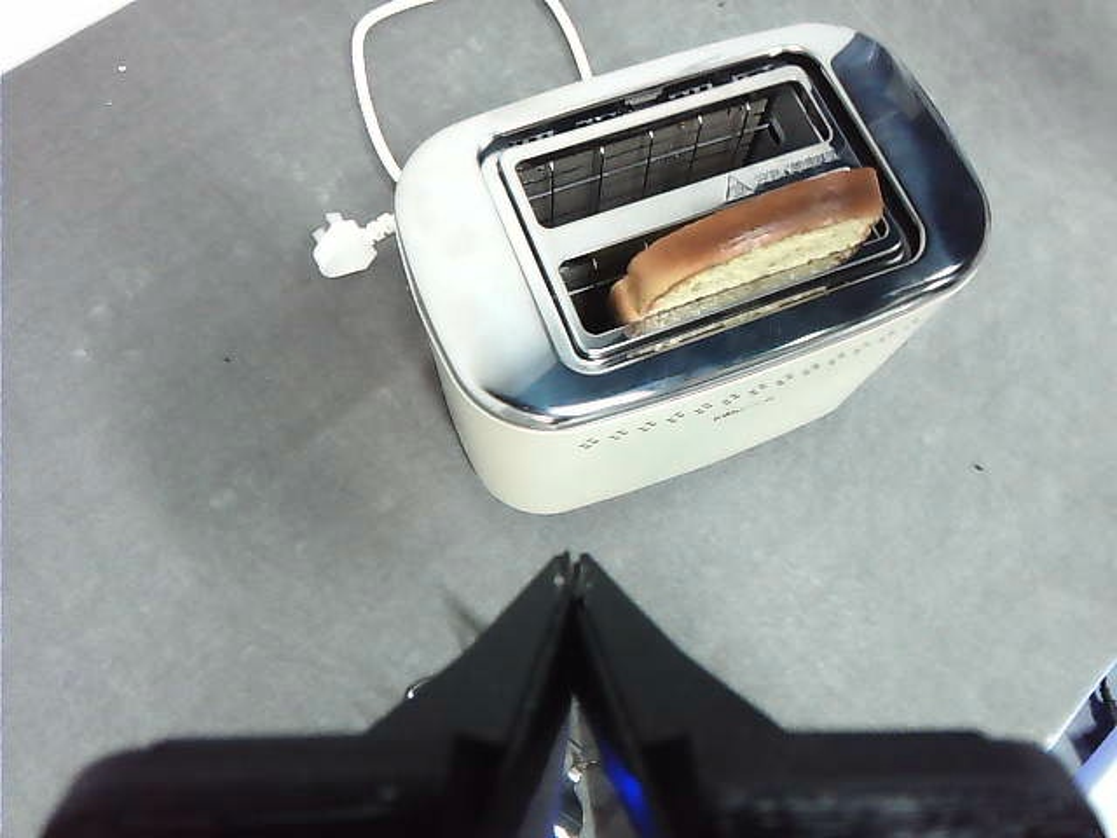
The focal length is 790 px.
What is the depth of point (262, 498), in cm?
47.6
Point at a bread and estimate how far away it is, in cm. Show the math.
Pixel: (815, 219)
Endpoints: (613, 287), (882, 200)
Size in pixels = √((882 − 613)² + (287 − 200)²) = 283 px
Real size ≈ 10.5 cm
Distance from the camera = focal length × real size / size in pixels = 790 × 10.5 / 283 = 29.3 cm
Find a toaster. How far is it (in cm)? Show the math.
Pixel: (526, 261)
Endpoints: (431, 343), (967, 164)
Size in pixels = √((967 − 431)² + (343 − 164)²) = 565 px
Real size ≈ 24.5 cm
Distance from the camera = focal length × real size / size in pixels = 790 × 24.5 / 565 = 34.3 cm
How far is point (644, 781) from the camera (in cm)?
7.2
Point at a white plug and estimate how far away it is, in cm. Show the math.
Pixel: (342, 252)
Endpoints: (354, 220), (354, 273)
Size in pixels = 273 − 220 = 53 px
Real size ≈ 3.4 cm
Distance from the camera = focal length × real size / size in pixels = 790 × 3.4 / 53 = 50.7 cm
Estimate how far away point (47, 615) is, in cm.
44.9
